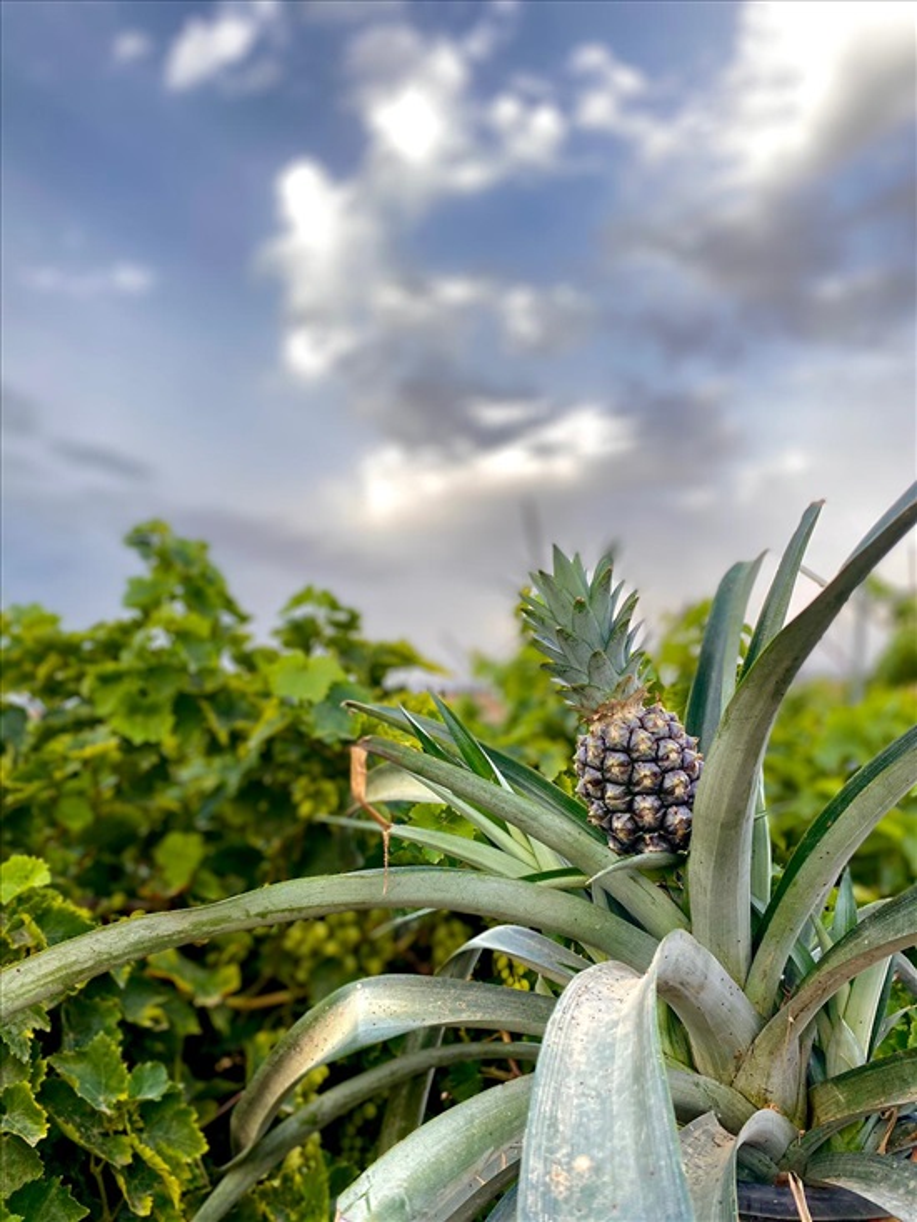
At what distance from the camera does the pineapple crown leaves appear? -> 113.0 cm
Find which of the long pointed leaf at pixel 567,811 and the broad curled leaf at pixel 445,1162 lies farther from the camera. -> the long pointed leaf
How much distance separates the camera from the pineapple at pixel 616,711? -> 111.5 cm
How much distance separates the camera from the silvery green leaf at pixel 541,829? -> 108.5 cm
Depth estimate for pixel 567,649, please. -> 113.7 cm
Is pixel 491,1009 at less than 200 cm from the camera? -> yes
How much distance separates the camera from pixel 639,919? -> 111.1 cm
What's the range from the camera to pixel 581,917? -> 107.6 cm
